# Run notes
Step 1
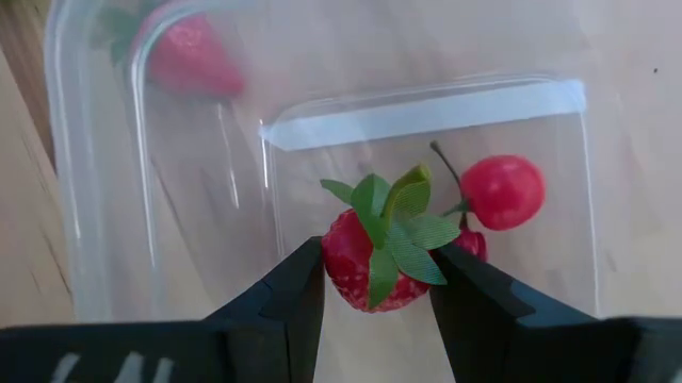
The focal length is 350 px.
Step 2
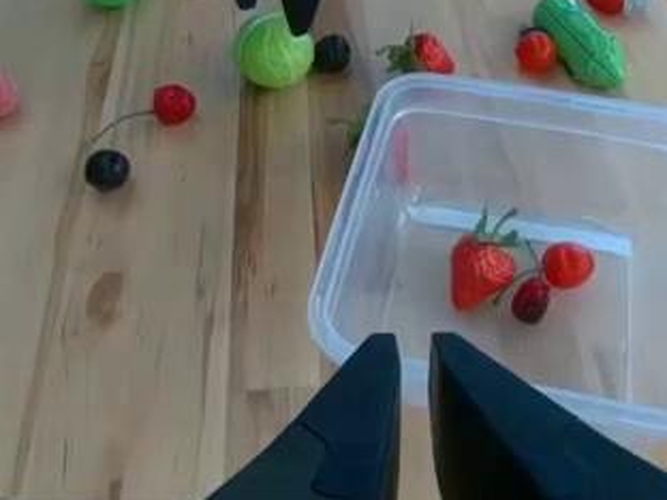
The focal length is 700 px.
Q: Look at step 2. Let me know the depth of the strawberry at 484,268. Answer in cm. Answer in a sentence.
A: The picture puts the strawberry at 484,268 at a depth of 32.5 cm.
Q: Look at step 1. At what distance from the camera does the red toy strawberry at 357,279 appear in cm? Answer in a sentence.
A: From where the picture was taken, the red toy strawberry at 357,279 is about 9.2 cm away.
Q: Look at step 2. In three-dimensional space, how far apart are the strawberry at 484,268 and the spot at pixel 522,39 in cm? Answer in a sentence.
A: The distance separating the strawberry at 484,268 and the spot at pixel 522,39 is roughly 19.3 cm.
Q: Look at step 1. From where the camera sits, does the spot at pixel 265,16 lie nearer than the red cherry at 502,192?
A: No
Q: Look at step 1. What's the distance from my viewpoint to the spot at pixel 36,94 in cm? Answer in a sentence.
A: Measured from the camera, the spot at pixel 36,94 is 14.8 cm away.
